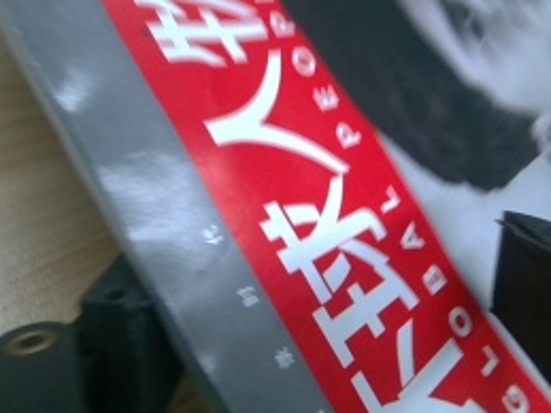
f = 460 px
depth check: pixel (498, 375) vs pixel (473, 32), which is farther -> pixel (473, 32)
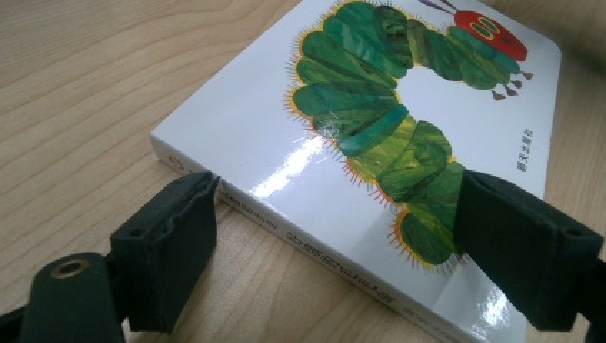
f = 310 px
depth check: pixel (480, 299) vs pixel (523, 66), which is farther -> pixel (523, 66)
